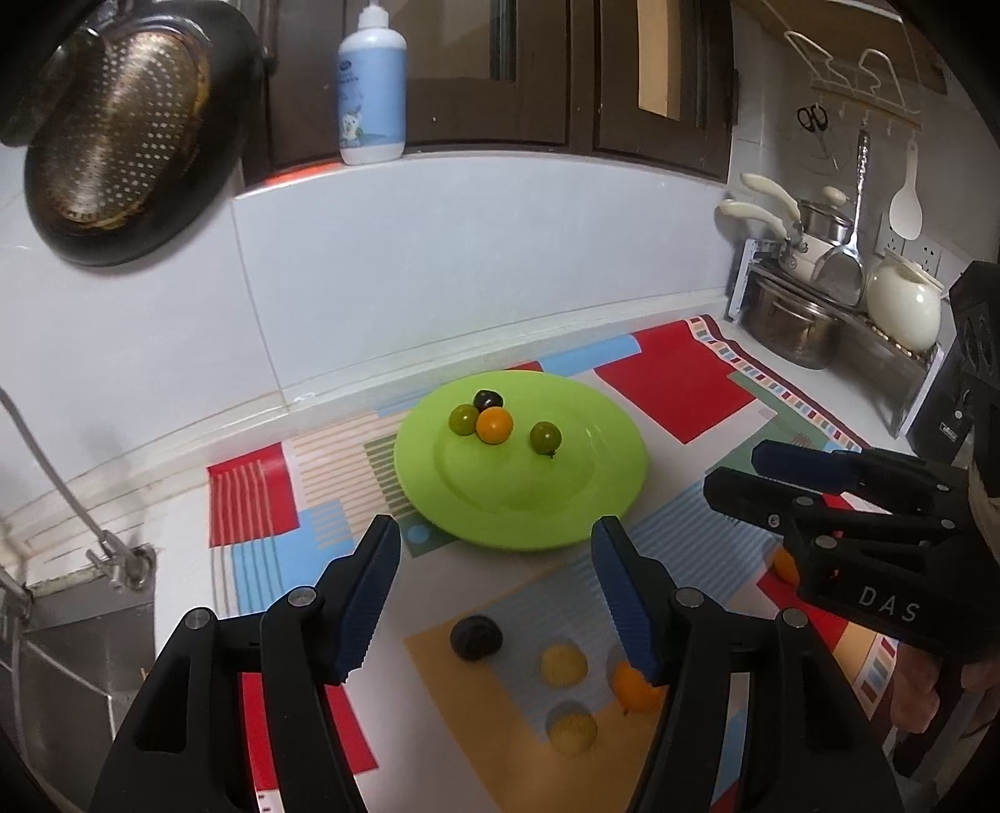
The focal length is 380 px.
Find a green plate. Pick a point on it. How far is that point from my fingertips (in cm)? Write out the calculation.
Where the fingertips would meet: pixel (494, 524), depth ≈ 13.1 cm
Green plate: pixel (562, 507), depth ≈ 29.2 cm
Forward = object depth − fingertip depth = 29.2 − 13.1 = 16.1 cm
Right of the fingertips ≈ 5.3 cm
Down from the fingertips ≈ 3.0 cm
Total distance = √(forward² + right² + down²) = √(16.1² + 5.3² + 3.0²) = 17.2 cm
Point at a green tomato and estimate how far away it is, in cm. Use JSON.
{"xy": [545, 436], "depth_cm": 33.2}
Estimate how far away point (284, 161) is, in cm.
25.4
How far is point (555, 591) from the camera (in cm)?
24.4
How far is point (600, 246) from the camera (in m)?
0.411
